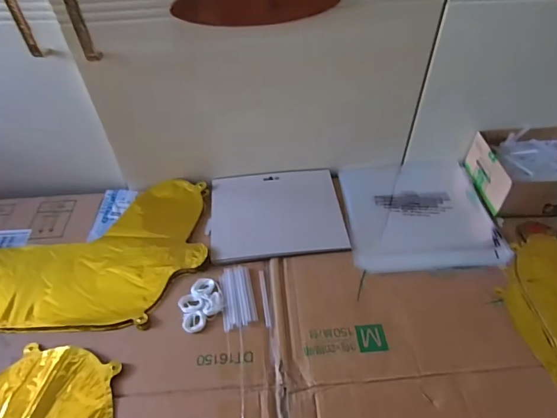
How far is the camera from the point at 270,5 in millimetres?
486

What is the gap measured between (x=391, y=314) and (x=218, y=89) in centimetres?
45.9

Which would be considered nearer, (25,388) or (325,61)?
(25,388)

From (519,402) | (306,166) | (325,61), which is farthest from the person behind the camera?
(306,166)

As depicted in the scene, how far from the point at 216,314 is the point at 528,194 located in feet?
1.535

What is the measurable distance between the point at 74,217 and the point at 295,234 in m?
0.341

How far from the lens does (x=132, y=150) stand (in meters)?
0.667

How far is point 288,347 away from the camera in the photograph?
47.0cm

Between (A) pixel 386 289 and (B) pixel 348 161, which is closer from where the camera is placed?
(A) pixel 386 289

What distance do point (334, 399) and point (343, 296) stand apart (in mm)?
128

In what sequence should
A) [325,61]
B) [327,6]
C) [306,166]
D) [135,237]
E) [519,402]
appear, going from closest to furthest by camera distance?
1. [519,402]
2. [327,6]
3. [135,237]
4. [325,61]
5. [306,166]

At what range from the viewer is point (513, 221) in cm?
61.3

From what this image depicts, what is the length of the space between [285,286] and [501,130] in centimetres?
43.0

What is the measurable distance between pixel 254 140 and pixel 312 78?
0.488 feet

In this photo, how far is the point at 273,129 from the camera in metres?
0.726

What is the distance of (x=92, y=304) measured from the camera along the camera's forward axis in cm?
50.7

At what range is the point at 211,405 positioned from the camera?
430 millimetres

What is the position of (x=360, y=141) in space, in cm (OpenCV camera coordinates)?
(14.1, -11.7, 69.4)

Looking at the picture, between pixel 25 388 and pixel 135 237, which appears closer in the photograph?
pixel 25 388

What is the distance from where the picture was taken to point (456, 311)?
490 millimetres

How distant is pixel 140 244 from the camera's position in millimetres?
572

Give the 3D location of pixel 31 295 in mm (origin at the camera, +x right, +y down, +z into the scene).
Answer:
(-319, 111, 522)

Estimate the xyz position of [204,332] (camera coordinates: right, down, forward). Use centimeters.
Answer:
(-8.9, 14.8, 48.4)
